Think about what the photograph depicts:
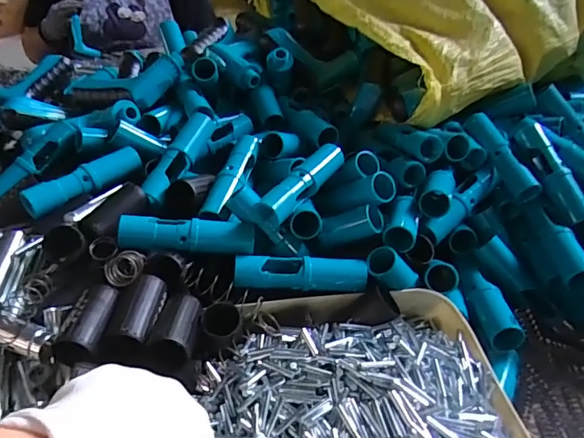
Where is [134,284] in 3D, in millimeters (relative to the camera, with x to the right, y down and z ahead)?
(-132, 55, 394)

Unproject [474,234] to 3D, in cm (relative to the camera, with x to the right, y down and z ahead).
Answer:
(19.2, 1.7, 49.6)

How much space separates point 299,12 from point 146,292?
50.2cm

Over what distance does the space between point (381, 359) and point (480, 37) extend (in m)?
0.412

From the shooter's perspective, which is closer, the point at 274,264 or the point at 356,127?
the point at 274,264

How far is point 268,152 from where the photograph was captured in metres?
0.525

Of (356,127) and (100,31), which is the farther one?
(100,31)

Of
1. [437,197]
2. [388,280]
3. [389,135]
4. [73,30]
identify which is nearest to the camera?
[388,280]

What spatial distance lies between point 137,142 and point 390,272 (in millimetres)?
305

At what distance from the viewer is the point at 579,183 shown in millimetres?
490

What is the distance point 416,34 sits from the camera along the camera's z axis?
57.5cm

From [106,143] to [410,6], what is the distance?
410mm

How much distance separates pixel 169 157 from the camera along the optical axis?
48.4 cm

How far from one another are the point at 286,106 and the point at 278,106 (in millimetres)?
11

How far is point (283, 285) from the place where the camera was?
0.422 metres

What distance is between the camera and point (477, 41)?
56.0 cm

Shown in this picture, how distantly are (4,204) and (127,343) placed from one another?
0.226 meters

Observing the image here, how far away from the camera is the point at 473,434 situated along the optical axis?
1.061ft

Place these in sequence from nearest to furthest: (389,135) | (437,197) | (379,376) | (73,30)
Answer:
(379,376) < (437,197) < (389,135) < (73,30)

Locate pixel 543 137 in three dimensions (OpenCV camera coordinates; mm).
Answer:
(276, -89, 517)

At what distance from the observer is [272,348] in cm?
38.3

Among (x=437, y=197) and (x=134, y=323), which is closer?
(x=134, y=323)

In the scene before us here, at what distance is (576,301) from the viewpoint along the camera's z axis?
0.442 meters
